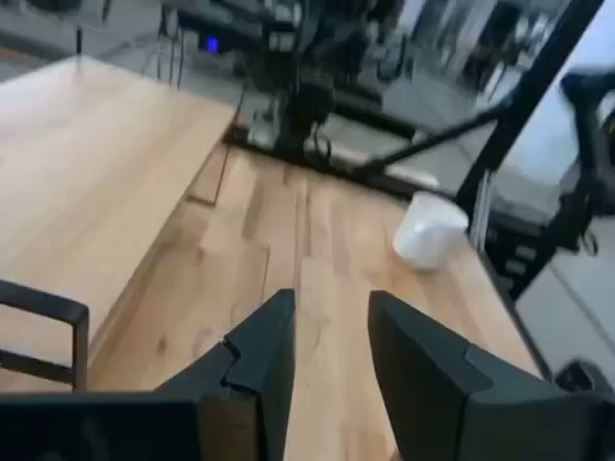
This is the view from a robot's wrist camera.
The camera is separated from the spot at pixel [441, 314] by 48 cm.
Of the spot at pixel [41, 296] and the spot at pixel [501, 28], the one in front from the camera's view is the spot at pixel [41, 296].
The Euclidean distance from the spot at pixel [399, 405] to the spot at pixel [441, 314] measures 42 cm.
The camera depth at the spot at pixel [126, 209] is 30 cm.
The z-distance from the camera to the spot at pixel [168, 242] is 42 cm.
